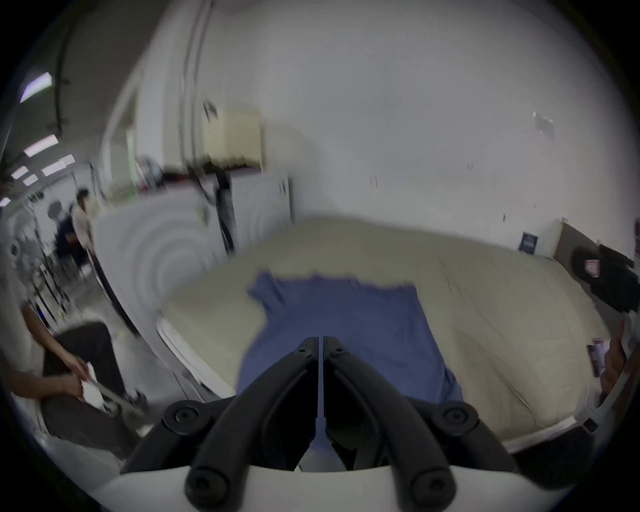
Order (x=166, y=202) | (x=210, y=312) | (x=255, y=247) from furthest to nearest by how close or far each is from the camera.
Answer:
(x=255, y=247) → (x=166, y=202) → (x=210, y=312)

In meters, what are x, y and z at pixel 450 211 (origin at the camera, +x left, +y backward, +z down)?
(-0.863, -1.049, -0.299)

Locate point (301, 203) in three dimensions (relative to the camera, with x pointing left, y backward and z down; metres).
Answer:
(0.147, -1.456, -0.425)

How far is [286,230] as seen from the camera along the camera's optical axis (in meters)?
0.995

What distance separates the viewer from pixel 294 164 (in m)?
1.339

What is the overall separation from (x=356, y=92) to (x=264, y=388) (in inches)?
57.88

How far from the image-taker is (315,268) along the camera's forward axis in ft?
2.166

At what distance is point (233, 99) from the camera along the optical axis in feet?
4.026

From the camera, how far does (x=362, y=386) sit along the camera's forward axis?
61mm

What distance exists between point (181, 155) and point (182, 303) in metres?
1.404

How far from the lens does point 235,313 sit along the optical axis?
1.520 ft

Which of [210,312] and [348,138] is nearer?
[210,312]

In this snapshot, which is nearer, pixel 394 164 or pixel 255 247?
pixel 255 247

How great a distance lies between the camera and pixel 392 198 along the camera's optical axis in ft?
3.864

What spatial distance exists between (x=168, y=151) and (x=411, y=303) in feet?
6.104

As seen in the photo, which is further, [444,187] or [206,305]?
[444,187]

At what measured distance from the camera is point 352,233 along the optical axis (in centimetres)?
96.2

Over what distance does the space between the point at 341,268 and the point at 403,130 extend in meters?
1.002

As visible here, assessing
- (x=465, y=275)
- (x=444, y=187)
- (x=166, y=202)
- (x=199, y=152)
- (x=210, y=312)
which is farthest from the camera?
(x=199, y=152)

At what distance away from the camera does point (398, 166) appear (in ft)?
3.521

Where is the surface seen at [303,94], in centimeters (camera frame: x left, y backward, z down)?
(12.2, -105.5, -119.8)

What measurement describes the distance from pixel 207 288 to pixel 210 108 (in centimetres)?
115.4

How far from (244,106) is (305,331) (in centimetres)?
182.3
